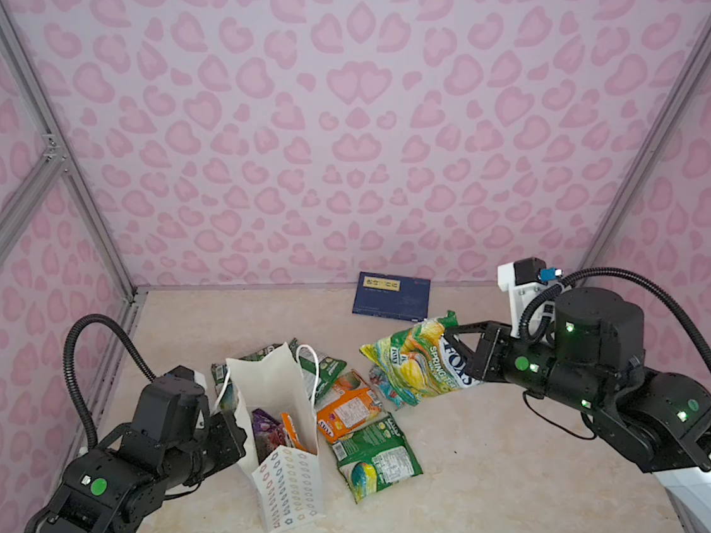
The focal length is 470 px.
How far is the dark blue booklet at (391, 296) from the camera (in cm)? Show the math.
Edges: (353, 291), (429, 302)
Physical span ≈ 19.0 cm
Apparent span = √((429 - 353)² + (302 - 291)²) = 77 px
Depth = focal length · physical span / apparent span = 470 · 19.0 / 77 = 116.0 cm
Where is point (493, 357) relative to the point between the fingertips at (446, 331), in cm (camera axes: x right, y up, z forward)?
2.7, -2.8, -10.2
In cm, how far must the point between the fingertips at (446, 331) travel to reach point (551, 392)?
16.4
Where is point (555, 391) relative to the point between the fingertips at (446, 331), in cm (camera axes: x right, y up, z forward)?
8.0, -6.0, -13.4
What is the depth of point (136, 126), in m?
0.936
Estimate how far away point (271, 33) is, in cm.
82.4
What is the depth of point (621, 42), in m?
0.837
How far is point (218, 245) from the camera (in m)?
1.161
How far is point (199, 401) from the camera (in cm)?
52.0
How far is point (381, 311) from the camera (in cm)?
117.8
